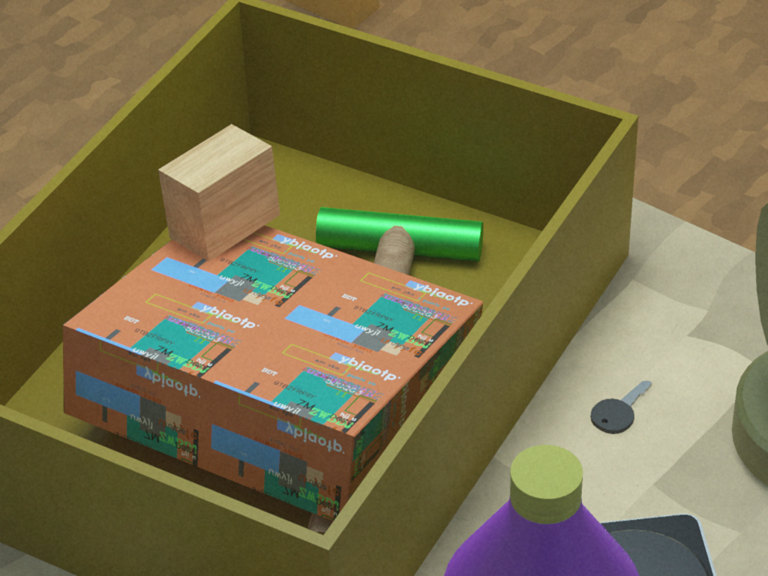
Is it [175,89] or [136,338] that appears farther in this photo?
[175,89]

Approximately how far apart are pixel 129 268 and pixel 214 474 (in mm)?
199

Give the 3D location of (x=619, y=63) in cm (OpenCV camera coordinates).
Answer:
(31.9, -30.3, 288.1)

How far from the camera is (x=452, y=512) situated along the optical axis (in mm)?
1269

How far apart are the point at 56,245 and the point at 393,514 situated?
12.14 inches

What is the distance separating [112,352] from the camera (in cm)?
124.8

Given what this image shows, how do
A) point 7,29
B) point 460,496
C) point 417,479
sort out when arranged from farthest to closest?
point 7,29 → point 460,496 → point 417,479

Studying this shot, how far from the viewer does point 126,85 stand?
287.4 centimetres

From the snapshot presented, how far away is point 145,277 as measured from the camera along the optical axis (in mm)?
1308

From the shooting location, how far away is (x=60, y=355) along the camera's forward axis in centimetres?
137.8

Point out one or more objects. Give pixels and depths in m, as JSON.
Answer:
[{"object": "block", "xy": [220, 192], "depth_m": 1.308}, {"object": "key", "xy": [617, 411], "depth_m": 1.328}]

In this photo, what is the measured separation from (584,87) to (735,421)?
5.215 feet

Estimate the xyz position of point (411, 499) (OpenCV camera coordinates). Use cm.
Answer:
(1.5, 11.8, 119.4)

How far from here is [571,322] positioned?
136.6cm

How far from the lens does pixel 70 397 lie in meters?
1.28

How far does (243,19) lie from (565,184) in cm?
25.1

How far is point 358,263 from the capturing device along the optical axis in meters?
1.34

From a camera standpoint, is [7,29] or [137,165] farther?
[7,29]
